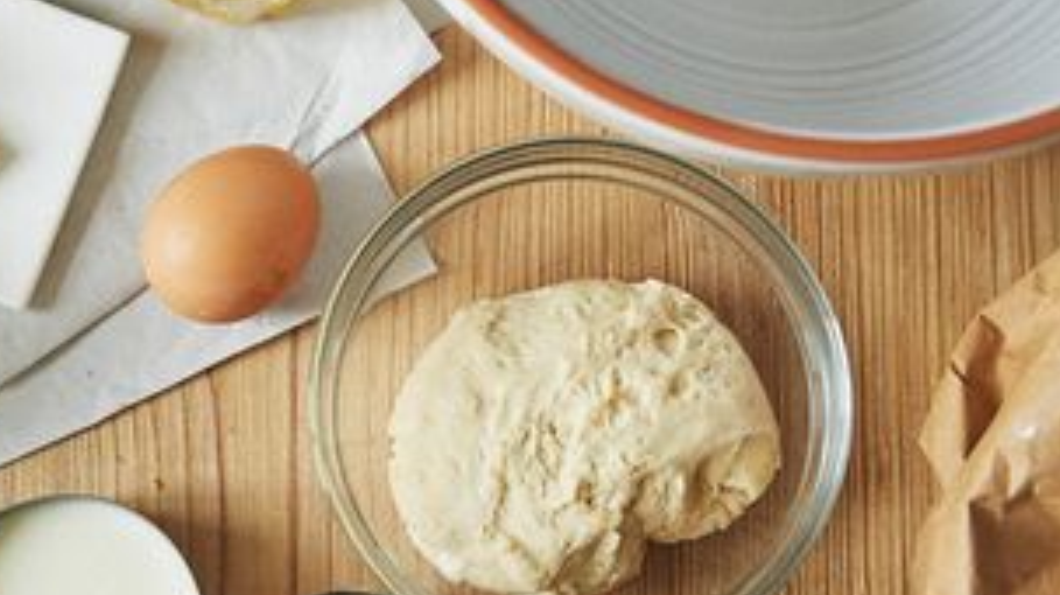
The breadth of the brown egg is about 4.9 cm.
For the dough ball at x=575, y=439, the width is 11.6 cm.
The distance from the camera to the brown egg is 92.4 cm.
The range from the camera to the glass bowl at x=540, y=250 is 97.3 cm.
